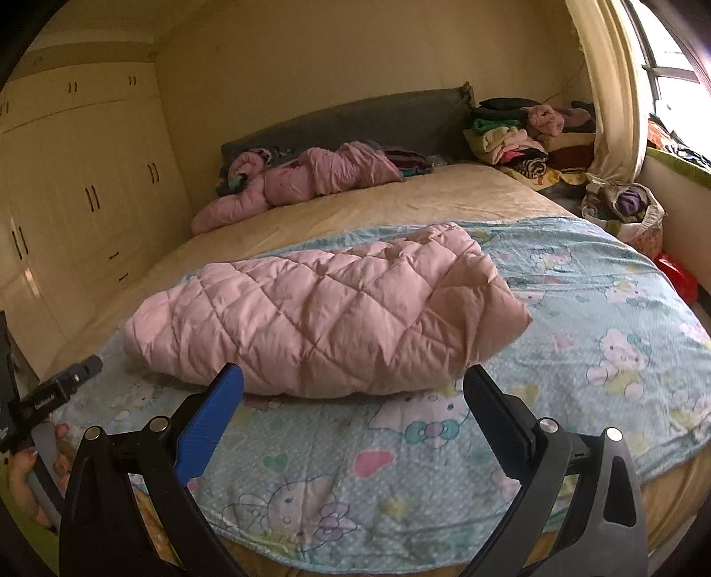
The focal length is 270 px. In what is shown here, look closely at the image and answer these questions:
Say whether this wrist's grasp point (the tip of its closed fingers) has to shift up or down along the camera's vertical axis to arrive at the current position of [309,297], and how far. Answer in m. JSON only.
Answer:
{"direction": "up", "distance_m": 0.030}

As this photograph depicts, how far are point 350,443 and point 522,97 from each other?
2.641 metres

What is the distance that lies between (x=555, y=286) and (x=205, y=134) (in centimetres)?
292.1

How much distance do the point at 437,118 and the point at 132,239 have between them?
269.1cm

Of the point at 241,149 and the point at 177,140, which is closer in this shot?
the point at 241,149

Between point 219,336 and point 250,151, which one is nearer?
point 219,336

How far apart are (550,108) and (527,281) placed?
5.005ft

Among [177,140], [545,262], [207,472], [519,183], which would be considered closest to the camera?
[207,472]

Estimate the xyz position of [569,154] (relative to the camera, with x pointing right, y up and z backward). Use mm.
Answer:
(1291, 828, -1096)

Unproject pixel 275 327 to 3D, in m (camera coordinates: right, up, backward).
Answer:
(-0.085, -0.038, -0.286)

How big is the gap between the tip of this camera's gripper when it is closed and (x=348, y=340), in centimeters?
12.2

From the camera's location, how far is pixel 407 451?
215mm

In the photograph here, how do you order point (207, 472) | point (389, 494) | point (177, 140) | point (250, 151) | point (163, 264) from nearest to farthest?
point (389, 494), point (207, 472), point (163, 264), point (250, 151), point (177, 140)

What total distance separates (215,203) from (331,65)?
4.934 ft

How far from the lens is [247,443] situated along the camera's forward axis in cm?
25.2

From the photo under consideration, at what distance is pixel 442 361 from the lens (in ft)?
0.734

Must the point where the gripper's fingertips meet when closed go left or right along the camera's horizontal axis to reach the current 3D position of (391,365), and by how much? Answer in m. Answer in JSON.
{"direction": "right", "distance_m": 0.032}

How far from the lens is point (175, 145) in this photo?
214.4cm

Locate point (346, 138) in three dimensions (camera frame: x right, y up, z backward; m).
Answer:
(-0.055, 1.161, -1.825)

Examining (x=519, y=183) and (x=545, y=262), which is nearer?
(x=545, y=262)

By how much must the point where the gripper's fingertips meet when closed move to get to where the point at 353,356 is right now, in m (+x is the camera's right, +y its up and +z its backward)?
(-0.002, -0.022, -0.115)

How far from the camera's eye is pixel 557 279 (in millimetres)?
360

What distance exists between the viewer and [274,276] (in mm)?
376

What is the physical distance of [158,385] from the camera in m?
0.350

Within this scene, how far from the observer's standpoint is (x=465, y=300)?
0.773ft

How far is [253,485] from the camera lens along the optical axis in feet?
0.678

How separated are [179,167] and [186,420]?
318.8cm
